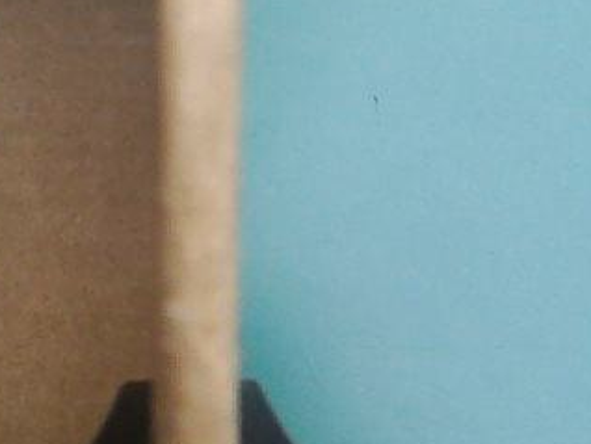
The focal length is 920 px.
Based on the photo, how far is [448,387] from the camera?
0.37 m

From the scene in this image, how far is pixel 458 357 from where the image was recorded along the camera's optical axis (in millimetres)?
372

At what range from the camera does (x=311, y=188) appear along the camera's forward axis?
1.280ft

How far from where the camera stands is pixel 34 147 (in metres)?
0.14

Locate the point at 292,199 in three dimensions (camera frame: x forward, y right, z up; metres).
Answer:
(0.389, -0.001, 0.009)

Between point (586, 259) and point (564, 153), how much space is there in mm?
44

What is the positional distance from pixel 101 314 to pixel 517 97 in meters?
0.29

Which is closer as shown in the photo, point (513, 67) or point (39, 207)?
point (39, 207)

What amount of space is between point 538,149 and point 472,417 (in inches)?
4.42

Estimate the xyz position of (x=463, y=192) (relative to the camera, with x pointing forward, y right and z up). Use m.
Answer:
(0.389, 0.068, 0.012)

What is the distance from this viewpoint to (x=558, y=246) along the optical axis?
382 millimetres

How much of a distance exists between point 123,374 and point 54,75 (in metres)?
0.05

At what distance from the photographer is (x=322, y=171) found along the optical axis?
0.39 metres

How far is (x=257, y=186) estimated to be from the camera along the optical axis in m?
0.39

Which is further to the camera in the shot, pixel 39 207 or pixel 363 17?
pixel 363 17

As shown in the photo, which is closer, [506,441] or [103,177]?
[103,177]

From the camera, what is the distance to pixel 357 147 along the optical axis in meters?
0.39

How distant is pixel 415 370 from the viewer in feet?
1.22

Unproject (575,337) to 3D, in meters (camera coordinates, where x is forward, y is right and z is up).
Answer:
(0.373, 0.106, -0.044)
